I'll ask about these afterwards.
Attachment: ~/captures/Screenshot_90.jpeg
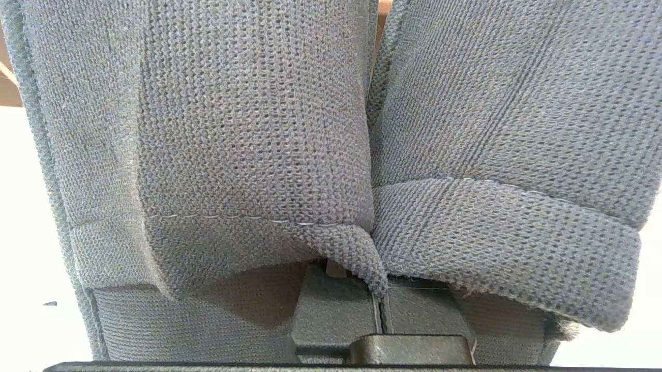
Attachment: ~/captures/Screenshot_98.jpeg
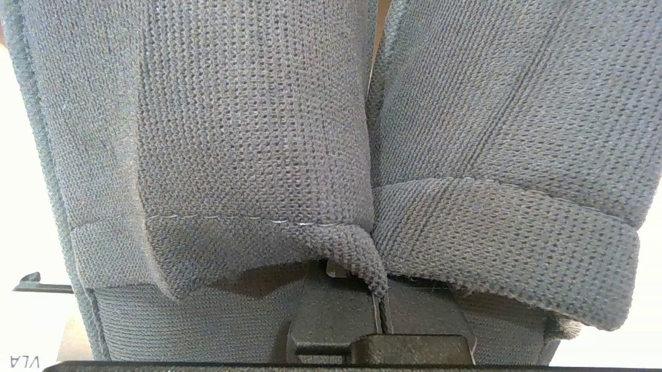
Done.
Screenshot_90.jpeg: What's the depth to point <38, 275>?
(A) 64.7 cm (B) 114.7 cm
A
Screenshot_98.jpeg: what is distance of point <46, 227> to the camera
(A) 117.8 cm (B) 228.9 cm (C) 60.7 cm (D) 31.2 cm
C
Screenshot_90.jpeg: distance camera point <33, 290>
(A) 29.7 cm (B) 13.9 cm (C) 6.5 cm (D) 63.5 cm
D
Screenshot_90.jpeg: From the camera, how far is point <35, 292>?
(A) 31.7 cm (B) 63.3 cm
B
